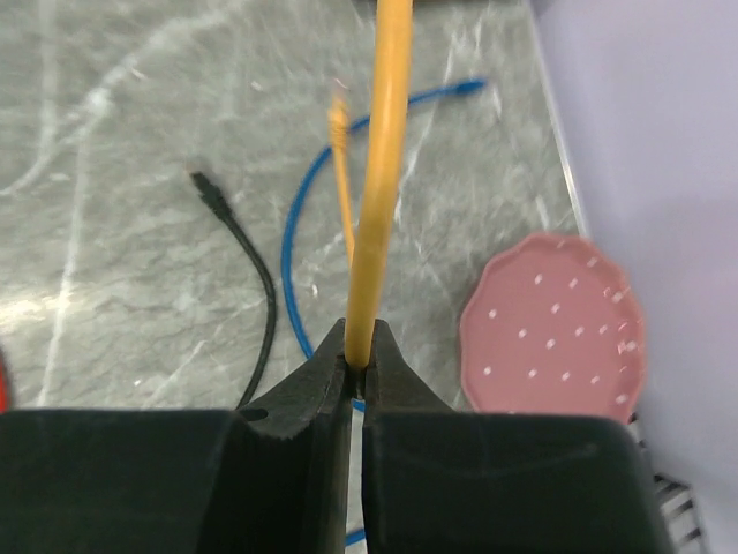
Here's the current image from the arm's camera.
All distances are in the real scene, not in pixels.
Could you work out the distance between the point at 180,69 and the point at 245,178? The vector from the point at 180,69 to the point at 245,178 has a length of 3.3 in.
At what distance from the camera does the point at 81,338 appear? Along the camera's viewing axis, the point at 81,338 is 10.8 in out.
Distance of the point at 247,351 from the lens? The range from the camera to the point at 247,351 is 12.2 in.
As seen in the photo, which lies farther from the camera: the point at 347,384 or the point at 245,178? As for the point at 347,384 and the point at 245,178, the farther away is the point at 245,178.
